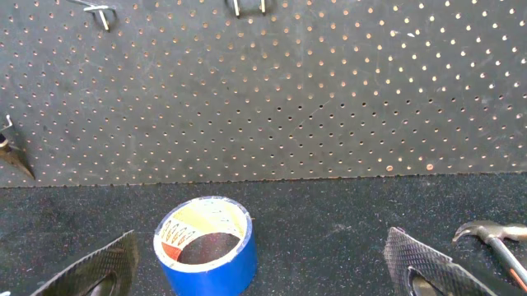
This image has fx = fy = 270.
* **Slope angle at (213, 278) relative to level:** 89°
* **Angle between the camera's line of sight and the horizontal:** 30°
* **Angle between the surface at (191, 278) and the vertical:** 2°
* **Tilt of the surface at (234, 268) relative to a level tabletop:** 90°
